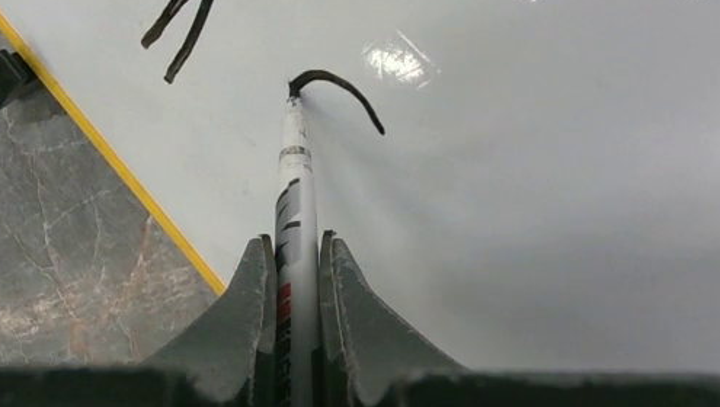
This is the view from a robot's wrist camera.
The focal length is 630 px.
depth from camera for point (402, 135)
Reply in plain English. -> Its depth is about 17.3 cm.
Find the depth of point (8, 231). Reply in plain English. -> 26.0 cm from the camera.
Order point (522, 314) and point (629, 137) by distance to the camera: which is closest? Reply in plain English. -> Point (629, 137) is nearer the lens.
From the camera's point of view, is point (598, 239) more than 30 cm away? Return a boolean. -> false
